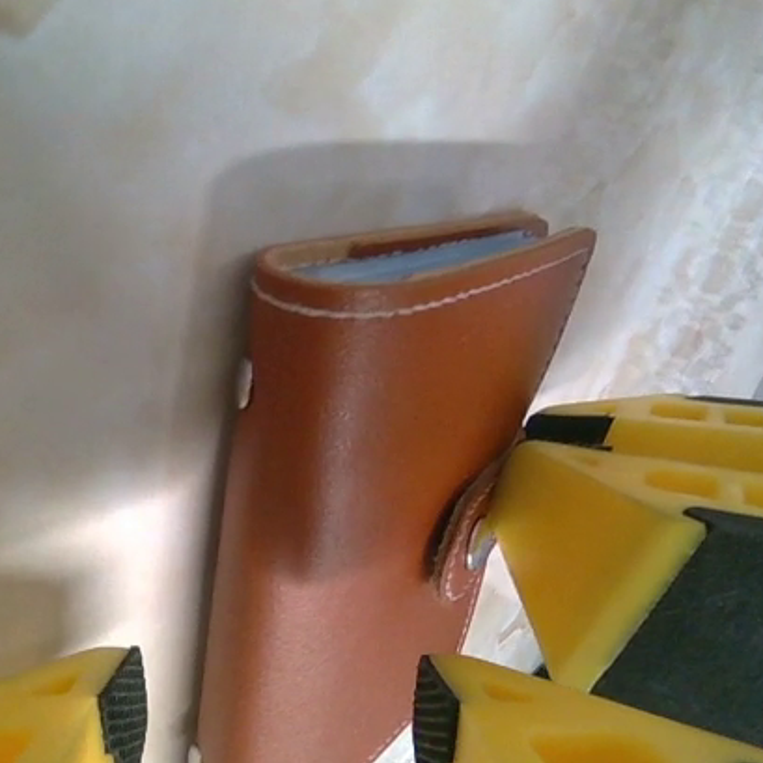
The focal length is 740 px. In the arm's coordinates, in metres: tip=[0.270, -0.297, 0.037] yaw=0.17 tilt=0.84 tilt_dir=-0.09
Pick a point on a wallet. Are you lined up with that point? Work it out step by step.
Wallet: pixel (402, 346)
Going straight down, the gripper lands at: (211, 628)
Gap right in the image ≈ 0.025 m
Gap up in the image ≈ 0.038 m
Image right, in the arm's axes = (cos(yaw), sin(yaw)) = (cos(0.17), sin(0.17)) = (0.986, 0.169)
Image up, in the arm's axes = (-sin(yaw), cos(yaw)) = (-0.169, 0.986)
Move = gap right * image right + gap up * image up = 0.025 * (0.986, 0.169) + 0.038 * (-0.169, 0.986) = (0.018, 0.042) m
New position = tip + move = (0.270, -0.297) + (0.018, 0.042) = (0.288, -0.255) m
Length of the move = sqrt(0.018^2 + 0.042^2) = 0.046 m
Lined up (within 0.02 m)? 0.046 >= 0.02, so no
